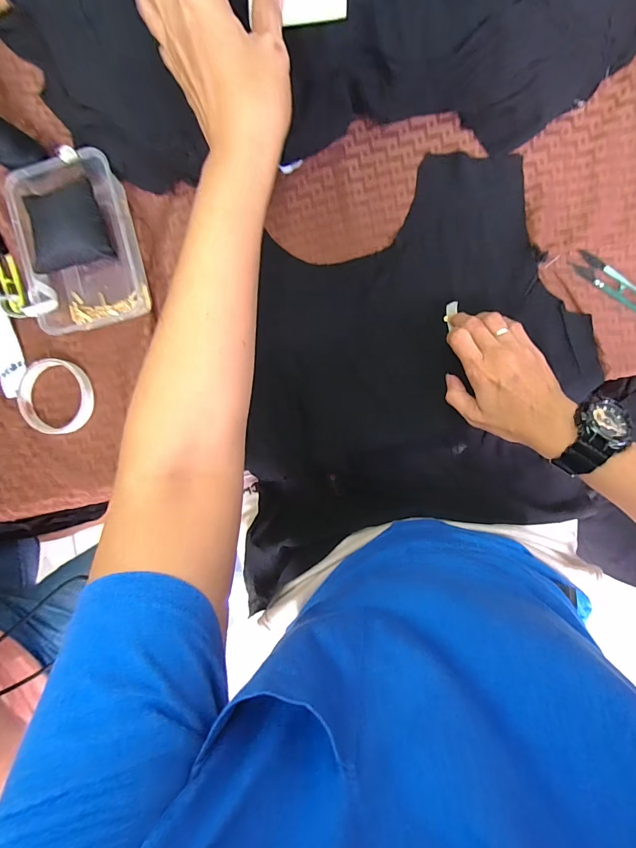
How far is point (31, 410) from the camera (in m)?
0.418
